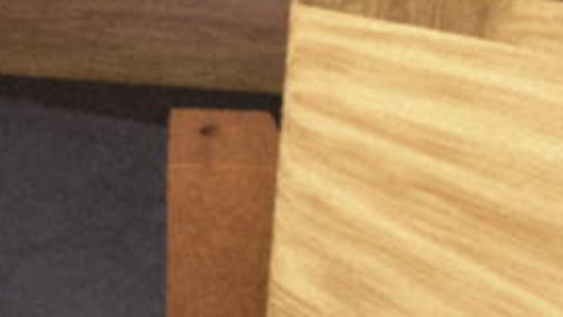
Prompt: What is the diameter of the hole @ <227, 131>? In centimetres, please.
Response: 3

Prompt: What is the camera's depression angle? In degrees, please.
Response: 20

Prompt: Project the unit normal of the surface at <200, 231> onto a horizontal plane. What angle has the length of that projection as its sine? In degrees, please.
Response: 90

